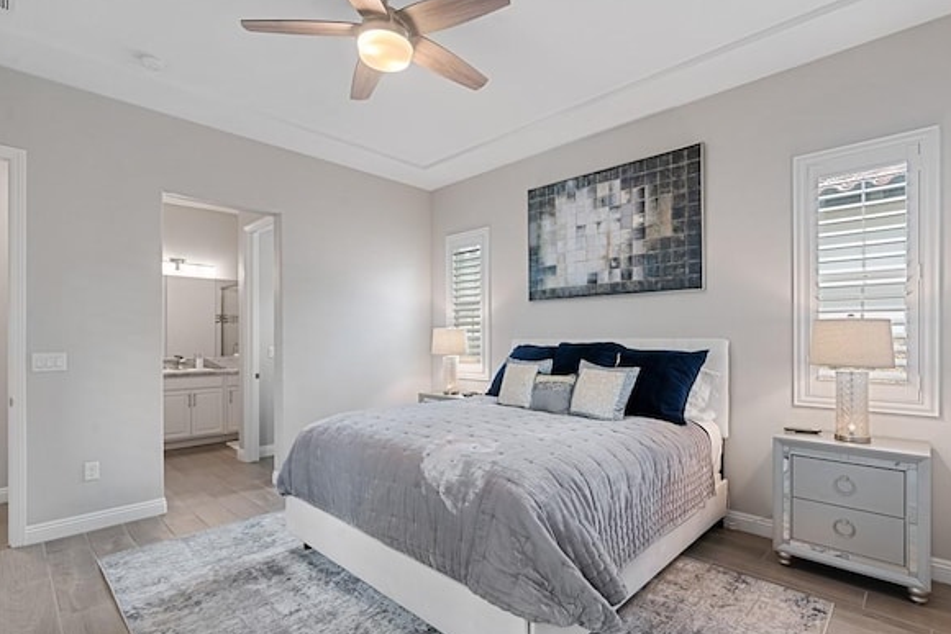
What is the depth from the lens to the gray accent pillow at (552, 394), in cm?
321.3
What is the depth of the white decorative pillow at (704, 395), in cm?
329.7
